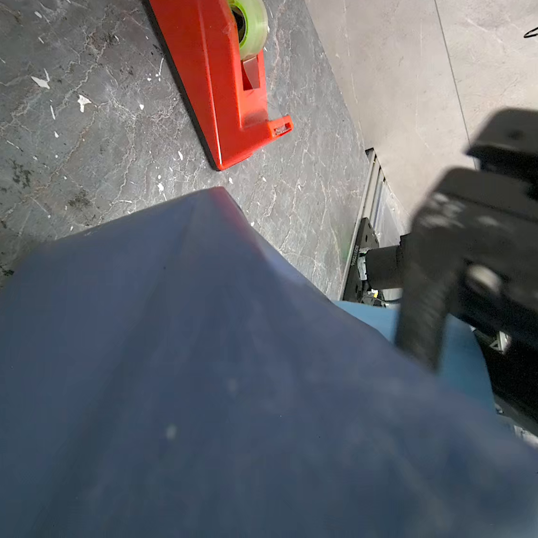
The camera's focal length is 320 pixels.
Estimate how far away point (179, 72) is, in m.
0.27
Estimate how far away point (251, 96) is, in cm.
27.5
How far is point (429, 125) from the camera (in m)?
0.68
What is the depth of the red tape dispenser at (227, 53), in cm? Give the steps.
True size: about 7.9 cm
Opposite edges: (177, 74), (267, 37)
Apparent size = sqrt((267 - 177)^2 + (74 - 37)^2) = 97 px
Distance from the camera = focal length * true size / apparent size = 320 * 7.9 / 97 = 26.1 cm
